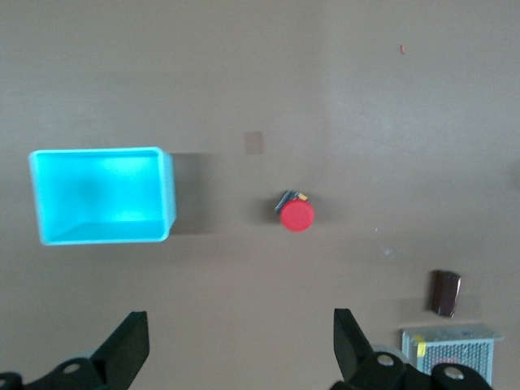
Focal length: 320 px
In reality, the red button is 3.9 cm wide.
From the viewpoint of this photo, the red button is 36.2 cm away.
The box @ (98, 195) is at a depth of 42.7 cm.
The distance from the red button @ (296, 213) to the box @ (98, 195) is 27.1 cm.
